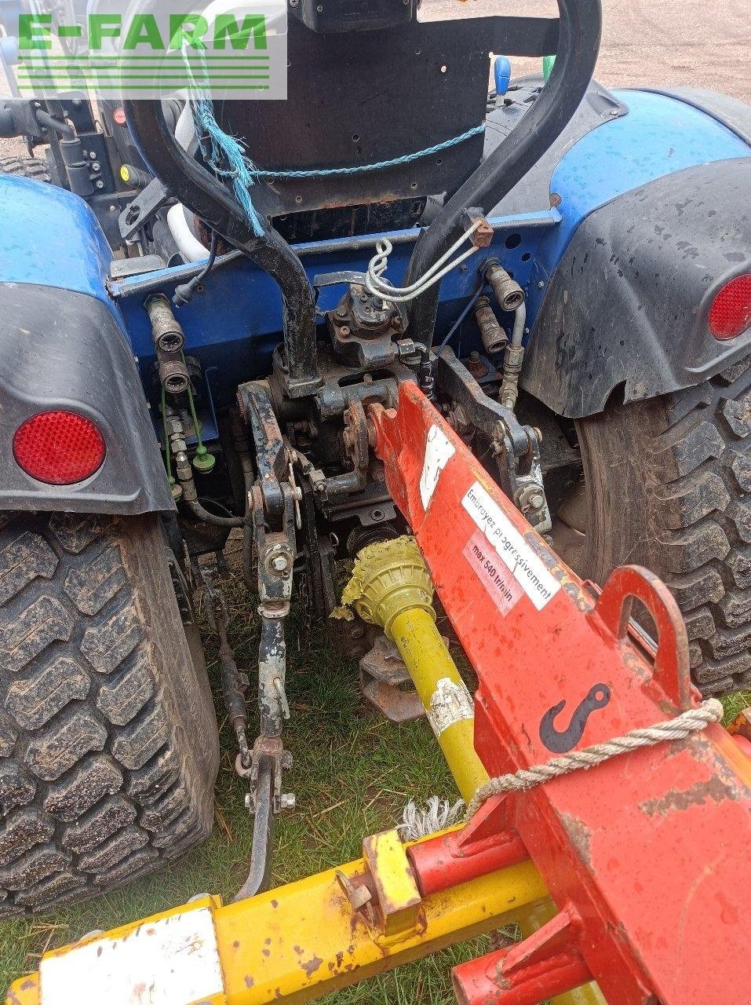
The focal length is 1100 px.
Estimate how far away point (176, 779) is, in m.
1.30
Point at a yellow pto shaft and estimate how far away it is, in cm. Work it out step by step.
Location: (419, 646)
Opposite edges: (374, 544), (479, 785)
Size in the image = √((479 - 374)² + (785 - 544)²) = 263 px
Actual size ≈ 34.4 cm
Depth = focal length · actual size / size in the image = 1100 · 34.4 / 263 = 143.9 cm
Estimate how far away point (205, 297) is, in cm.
147.8
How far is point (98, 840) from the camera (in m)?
1.29
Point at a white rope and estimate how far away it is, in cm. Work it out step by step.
Location: (600, 752)
Opposite edges: (468, 806), (723, 710)
Size in the image = √((723 - 468)² + (806 - 710)²) = 272 px
Actual size ≈ 21.7 cm
Depth = focal length · actual size / size in the image = 1100 · 21.7 / 272 = 87.8 cm
